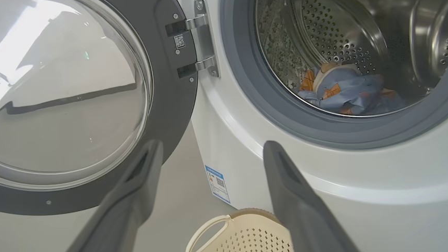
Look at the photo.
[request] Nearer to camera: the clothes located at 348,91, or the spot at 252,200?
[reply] The clothes located at 348,91
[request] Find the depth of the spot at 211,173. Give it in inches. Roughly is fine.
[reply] 25 in
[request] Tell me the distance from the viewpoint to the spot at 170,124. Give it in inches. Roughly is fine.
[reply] 17 in
